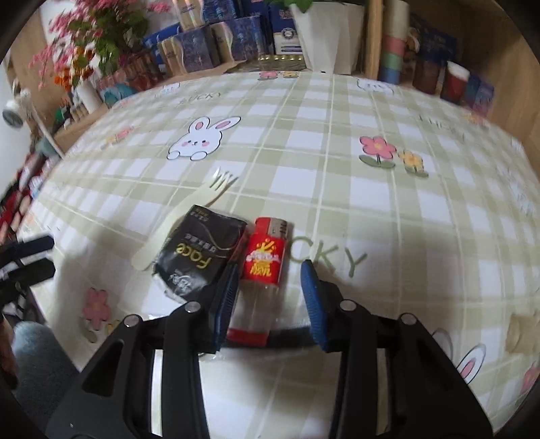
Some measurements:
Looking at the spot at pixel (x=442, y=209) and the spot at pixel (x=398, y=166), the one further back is the spot at pixel (x=398, y=166).
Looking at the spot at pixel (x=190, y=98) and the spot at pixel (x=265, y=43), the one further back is the spot at pixel (x=265, y=43).
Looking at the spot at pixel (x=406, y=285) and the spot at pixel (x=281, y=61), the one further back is the spot at pixel (x=281, y=61).
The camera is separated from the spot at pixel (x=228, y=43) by 50 centimeters.
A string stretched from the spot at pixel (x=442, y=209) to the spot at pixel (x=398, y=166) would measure 6 centimeters.
